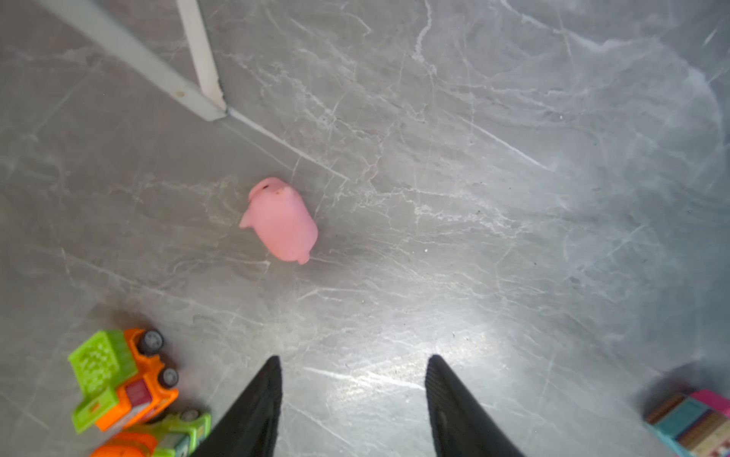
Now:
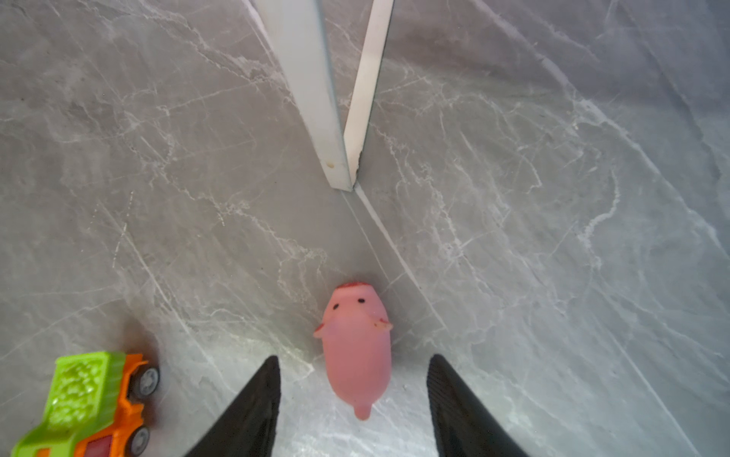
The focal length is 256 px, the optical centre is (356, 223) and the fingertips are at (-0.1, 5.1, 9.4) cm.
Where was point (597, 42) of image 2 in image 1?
out of view
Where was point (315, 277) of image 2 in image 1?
[236, 199]
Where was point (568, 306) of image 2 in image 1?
[425, 113]
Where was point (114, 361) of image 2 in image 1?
[112, 335]
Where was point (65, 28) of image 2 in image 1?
out of view
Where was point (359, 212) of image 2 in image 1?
[243, 129]
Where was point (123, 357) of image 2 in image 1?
[120, 331]
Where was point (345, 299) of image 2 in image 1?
[255, 192]
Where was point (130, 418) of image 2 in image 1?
[152, 365]
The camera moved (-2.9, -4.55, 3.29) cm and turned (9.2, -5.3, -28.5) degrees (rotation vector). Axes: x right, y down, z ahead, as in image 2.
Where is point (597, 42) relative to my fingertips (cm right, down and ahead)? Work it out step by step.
In image 1: out of view, so can't triangulate
Depth by eye ≈ 14.5 cm
Right of the camera ≈ 13.7 cm
Down from the camera ≈ -9.6 cm
From the fingertips = (right, down, depth) - fingertips = (13.7, -9.6, 14.5) - (-0.1, 5.1, 9.4) = (13.8, -14.7, 5.1) cm
Is that point where the fingertips would close? no
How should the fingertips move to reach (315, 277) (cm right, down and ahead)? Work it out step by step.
In image 1: (236, 199)
Lens distortion: small
With the camera's turn undone = (236, 199) rotated by (-9.2, 5.3, 28.5) degrees = (279, 193)
Disparity in y = 193 - 277 = -84 px
Pixels from centre = 193 - 223 = -30 px
Depth = (focal length * move down - pixels from centre * move ahead) / disparity = (256 * (-4.55) - (-30) * 3.29) / (-84) = (-1164.8 - (-98.7)) / (-84) = -1066.1 / (-84) = 12.7 cm
Right of the camera ≈ -2.0 cm
Down from the camera ≈ 2.5 cm
From the fingertips = (right, down, depth) - fingertips = (-2.0, 2.5, 12.7) - (-0.1, 5.1, 9.4) = (-1.9, -2.6, 3.3) cm
Is that point where the fingertips would close? no
